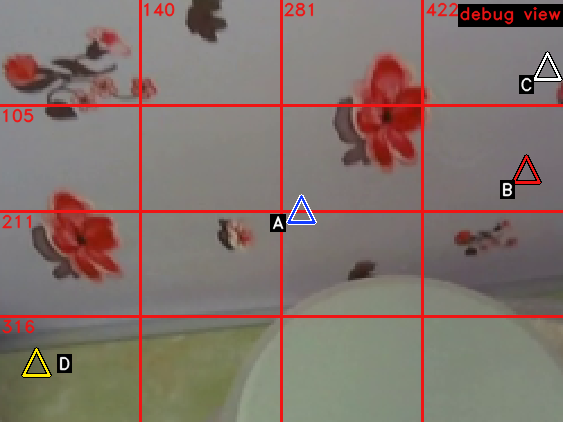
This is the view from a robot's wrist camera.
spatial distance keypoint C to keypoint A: 27 cm
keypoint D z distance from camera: 71 cm
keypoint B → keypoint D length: 55 cm
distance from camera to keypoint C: 54 cm
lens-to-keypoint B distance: 61 cm
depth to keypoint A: 65 cm
